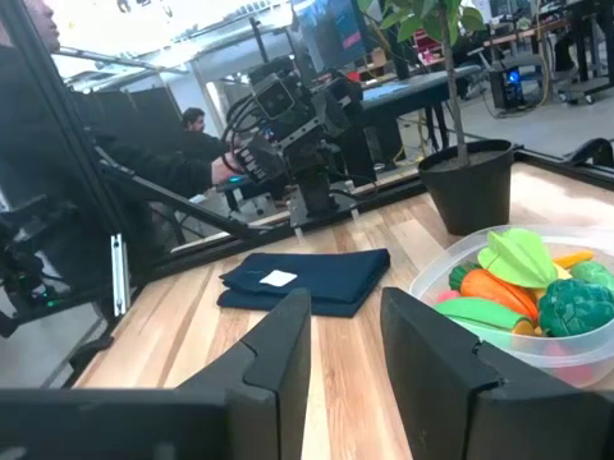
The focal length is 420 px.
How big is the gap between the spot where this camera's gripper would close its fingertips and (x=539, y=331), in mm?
245

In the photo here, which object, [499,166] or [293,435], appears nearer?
[293,435]

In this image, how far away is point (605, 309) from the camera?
261 mm

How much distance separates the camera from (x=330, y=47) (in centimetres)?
115.9

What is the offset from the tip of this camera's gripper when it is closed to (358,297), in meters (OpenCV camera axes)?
(0.049, 0.058, 0.369)

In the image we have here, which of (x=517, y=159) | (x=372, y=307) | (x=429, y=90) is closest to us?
(x=372, y=307)

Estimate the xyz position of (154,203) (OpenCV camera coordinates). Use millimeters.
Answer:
(-317, -54, 862)

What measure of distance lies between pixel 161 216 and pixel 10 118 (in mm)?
325

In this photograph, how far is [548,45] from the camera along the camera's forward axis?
194.31 inches

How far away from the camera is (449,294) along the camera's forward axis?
38.0 cm

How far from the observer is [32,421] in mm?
36

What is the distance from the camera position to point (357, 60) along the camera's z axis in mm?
1139

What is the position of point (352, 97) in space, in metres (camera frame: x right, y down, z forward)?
(0.062, -0.180, 0.567)

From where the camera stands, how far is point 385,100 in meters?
1.130

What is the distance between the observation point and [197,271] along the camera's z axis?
0.766 m

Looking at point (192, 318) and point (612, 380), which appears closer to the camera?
point (612, 380)

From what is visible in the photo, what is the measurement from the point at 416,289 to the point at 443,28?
287 millimetres

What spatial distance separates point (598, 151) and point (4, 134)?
3.296 ft

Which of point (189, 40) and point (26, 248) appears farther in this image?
point (189, 40)

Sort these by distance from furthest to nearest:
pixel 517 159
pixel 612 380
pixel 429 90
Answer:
pixel 429 90, pixel 517 159, pixel 612 380

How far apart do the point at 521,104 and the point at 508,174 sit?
17.454 feet

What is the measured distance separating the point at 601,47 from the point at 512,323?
19.915 feet

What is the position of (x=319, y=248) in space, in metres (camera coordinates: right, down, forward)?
(0.020, 0.030, 0.674)

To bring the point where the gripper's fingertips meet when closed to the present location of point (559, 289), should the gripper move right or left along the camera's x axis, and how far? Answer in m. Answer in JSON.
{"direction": "right", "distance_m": 0.163}

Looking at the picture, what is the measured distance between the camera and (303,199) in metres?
0.757

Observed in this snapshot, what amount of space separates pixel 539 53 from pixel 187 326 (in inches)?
224.21

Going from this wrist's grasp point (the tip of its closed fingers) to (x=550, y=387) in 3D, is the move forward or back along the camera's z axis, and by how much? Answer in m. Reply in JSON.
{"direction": "back", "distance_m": 0.051}
